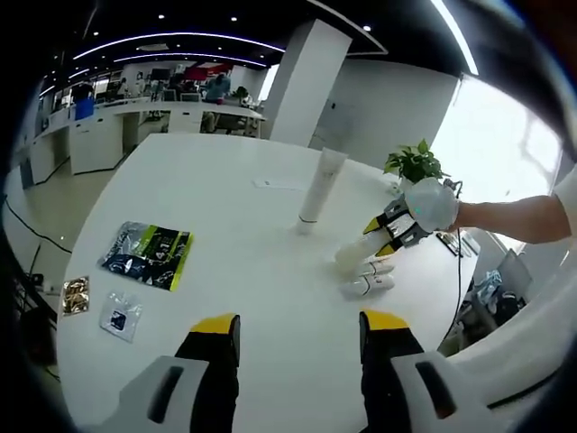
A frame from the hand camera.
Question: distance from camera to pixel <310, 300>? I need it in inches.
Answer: 10.9 inches.

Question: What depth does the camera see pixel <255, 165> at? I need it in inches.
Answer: 25.2 inches.

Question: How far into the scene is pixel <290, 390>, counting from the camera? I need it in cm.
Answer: 16.1 centimetres.

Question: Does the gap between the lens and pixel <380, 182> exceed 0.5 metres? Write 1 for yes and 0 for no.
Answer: 1

